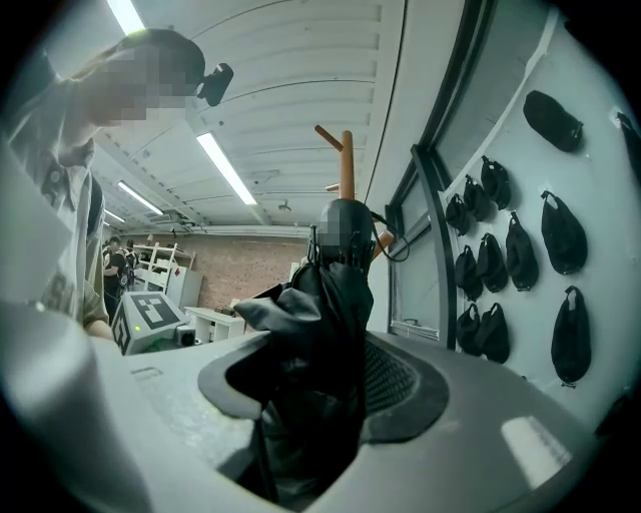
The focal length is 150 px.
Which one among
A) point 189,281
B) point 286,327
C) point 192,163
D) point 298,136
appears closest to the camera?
point 286,327

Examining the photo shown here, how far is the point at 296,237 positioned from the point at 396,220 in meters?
2.018

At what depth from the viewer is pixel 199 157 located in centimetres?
158.1

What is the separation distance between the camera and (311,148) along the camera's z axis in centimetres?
153.4

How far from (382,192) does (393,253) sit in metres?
0.790

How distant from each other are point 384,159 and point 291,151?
3.465ft

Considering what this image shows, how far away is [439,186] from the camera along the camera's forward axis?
0.864 meters

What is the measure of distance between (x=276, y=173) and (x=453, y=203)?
206.5 cm

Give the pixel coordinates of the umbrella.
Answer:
[330, 300]

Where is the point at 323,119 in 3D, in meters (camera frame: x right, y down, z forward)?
(0.028, -1.344, 1.186)

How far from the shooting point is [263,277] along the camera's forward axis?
300.0 centimetres

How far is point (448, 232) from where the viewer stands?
758mm

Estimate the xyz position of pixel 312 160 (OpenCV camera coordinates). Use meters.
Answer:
(-0.089, -1.197, 1.702)

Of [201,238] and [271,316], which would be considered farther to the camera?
[201,238]

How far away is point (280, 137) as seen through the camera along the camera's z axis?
1405 millimetres

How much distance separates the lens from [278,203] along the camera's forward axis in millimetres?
2650

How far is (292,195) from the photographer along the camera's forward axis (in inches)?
94.80

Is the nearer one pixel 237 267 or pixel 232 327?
pixel 232 327
